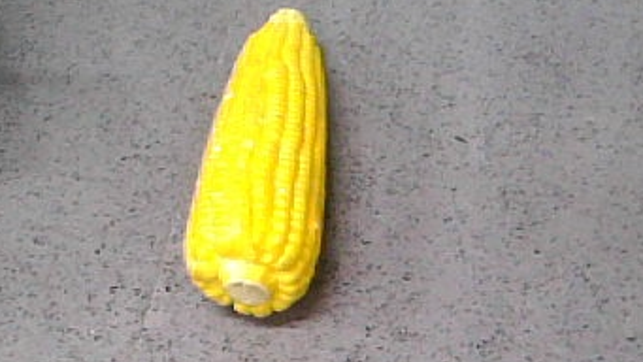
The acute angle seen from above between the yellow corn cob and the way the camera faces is 8°.
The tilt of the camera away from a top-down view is 46°.
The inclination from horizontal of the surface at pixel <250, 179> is 3°.
